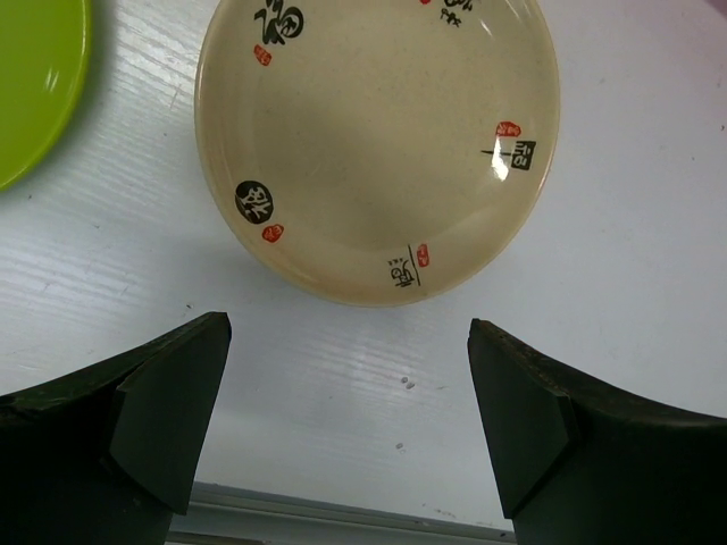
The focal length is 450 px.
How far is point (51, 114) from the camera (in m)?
0.146
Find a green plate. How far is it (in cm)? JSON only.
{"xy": [43, 33], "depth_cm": 14.3}
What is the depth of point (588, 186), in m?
0.229
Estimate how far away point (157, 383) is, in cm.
10.1
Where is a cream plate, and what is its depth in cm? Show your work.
Pixel: (377, 135)
Edges: (200, 152), (552, 152)
Span in pixels = 552 - 200 = 352 px
Real span ≈ 14.9 cm
Depth = focal length · real span / span in pixels = 450 · 14.9 / 352 = 19.0 cm
